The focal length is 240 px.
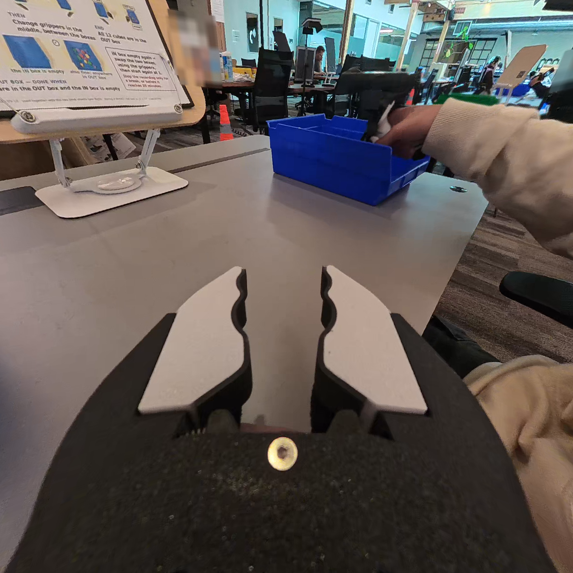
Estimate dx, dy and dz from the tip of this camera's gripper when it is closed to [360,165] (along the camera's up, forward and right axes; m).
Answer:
(0.202, 0.278, 0.131)

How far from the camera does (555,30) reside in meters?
4.551

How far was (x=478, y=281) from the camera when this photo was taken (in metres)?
1.459

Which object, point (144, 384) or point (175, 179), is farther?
point (175, 179)

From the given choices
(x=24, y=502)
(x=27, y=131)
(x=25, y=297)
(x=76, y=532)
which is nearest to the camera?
(x=76, y=532)

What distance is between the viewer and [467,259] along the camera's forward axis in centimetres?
162.6

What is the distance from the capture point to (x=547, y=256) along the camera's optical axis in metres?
1.691

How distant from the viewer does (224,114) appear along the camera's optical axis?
1688 mm

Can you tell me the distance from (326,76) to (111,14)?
16.576 feet

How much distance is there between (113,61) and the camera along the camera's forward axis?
342 mm

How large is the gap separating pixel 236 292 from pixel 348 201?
0.423 meters

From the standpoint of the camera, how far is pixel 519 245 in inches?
70.17

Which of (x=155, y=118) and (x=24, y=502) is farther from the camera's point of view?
(x=155, y=118)

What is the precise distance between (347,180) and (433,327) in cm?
31.3

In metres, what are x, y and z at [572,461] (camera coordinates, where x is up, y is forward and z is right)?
(-0.149, 0.205, 0.244)

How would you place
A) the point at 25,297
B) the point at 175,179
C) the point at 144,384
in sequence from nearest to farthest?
the point at 144,384 → the point at 25,297 → the point at 175,179

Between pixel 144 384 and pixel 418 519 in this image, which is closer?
pixel 418 519

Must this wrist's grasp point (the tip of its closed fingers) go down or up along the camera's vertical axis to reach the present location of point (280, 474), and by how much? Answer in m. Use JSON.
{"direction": "down", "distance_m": 0.046}

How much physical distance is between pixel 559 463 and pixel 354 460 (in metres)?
0.296

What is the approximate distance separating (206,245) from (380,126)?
0.380 metres

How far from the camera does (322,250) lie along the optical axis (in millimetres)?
338

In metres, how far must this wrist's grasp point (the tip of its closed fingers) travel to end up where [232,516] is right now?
0.114

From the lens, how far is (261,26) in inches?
182.72

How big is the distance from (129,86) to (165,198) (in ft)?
0.526

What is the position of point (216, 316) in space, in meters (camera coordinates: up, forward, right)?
(-0.011, 0.090, -0.026)

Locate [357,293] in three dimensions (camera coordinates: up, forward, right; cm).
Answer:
(-0.3, 10.4, 3.1)

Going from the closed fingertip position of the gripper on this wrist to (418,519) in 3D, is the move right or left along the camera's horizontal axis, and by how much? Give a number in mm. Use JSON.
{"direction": "right", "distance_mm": 24}
